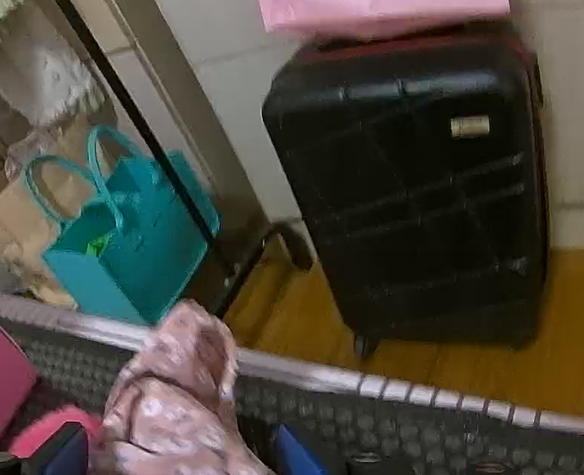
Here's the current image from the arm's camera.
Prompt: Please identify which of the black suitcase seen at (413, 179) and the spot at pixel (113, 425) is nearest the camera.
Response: spot at pixel (113, 425)

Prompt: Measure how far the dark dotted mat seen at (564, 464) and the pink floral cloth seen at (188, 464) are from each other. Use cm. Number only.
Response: 11.4

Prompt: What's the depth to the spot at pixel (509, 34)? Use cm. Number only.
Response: 65.6

